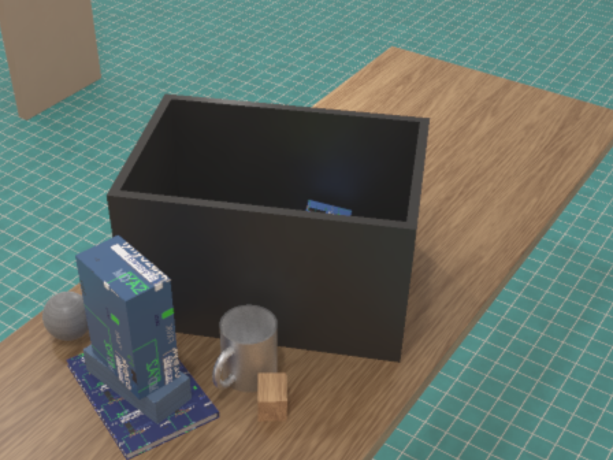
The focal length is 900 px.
Prompt: Please report the distance between the lens and the spot at (x=366, y=319).
Options: 2092 millimeters | 1159 millimeters
Response: 1159 millimeters

Prompt: From this vantage point, how far off is the ball at (x=64, y=316)?
Options: 1171 millimeters | 586 millimeters
Response: 1171 millimeters

Prompt: Distance from camera: which is greater, the spot at (x=204, y=185) or the mug at (x=246, y=355)?
Options: the mug at (x=246, y=355) | the spot at (x=204, y=185)
Response: the spot at (x=204, y=185)

Prompt: Please tell me the depth of the box at (x=129, y=315) as seen from the camera.
Options: 983 millimeters | 531 millimeters
Response: 983 millimeters

Prompt: Judging by depth only, is the spot at (x=370, y=169) nearer to the viewer than the spot at (x=270, y=351)?
Options: Yes | No
Response: No

Prompt: What is the depth value of the spot at (x=416, y=425)?
Options: 3647 millimeters | 1104 millimeters | 2006 millimeters
Response: 2006 millimeters

Prompt: Give me the depth of the block at (x=271, y=397).
Options: 2339 millimeters | 1598 millimeters | 3425 millimeters | 1091 millimeters
Response: 1091 millimeters

Prompt: Guess how far the spot at (x=111, y=405) is from the lens.
Options: 400 millimeters | 1840 millimeters | 1106 millimeters | 665 millimeters
Response: 1106 millimeters

